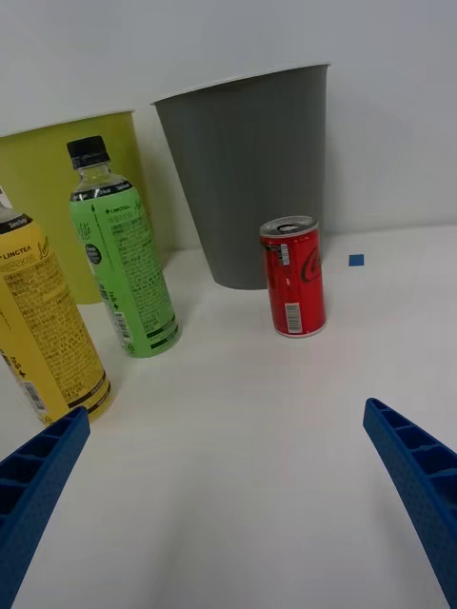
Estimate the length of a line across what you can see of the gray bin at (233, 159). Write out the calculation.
Real size ~ 16.5 cm
Edges: (187, 199), (323, 165)
Size in pixels = sqrt((323 - 187)**2 + (199 - 165)**2) = 140 px
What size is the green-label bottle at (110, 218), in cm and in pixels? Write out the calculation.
Real size ~ 20.3 cm
Edges: (82, 139), (158, 352)
Size in pixels = sqrt((158 - 82)**2 + (352 - 139)**2) = 226 px
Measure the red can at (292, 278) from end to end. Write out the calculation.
Real size ~ 11.1 cm
Edges: (288, 217), (297, 336)
Size in pixels = sqrt((297 - 288)**2 + (336 - 217)**2) = 119 px
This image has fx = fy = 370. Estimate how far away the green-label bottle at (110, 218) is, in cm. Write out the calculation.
Distance = focal length * real size / size in pixels = 370 * 20.3 / 226 = 33.2 cm
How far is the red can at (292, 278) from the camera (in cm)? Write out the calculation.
Distance = focal length * real size / size in pixels = 370 * 11.1 / 119 = 34.5 cm
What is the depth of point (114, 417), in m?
0.308
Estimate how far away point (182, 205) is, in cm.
61.7
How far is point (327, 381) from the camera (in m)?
0.298
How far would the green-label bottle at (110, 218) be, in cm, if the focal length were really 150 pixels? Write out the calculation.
Distance = focal length * real size / size in pixels = 150 * 20.3 / 226 = 13.5 cm
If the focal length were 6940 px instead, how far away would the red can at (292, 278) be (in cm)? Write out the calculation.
Distance = focal length * real size / size in pixels = 6940 * 11.1 / 119 = 647.3 cm
